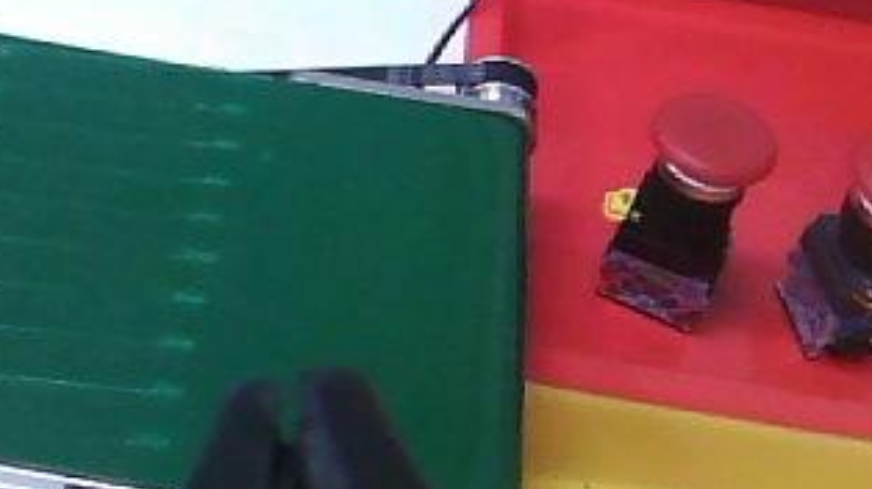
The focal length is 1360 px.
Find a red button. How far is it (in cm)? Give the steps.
Position in the image: (715, 137)
Opposite edges: (654, 140), (773, 140)
Apparent span = 773 − 654 = 119 px
Real span ≈ 3.6 cm
Depth = focal length × real span / apparent span = 1360 × 3.6 / 119 = 41.1 cm
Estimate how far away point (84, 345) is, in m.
0.357
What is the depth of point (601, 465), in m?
0.415
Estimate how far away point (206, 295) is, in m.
0.372
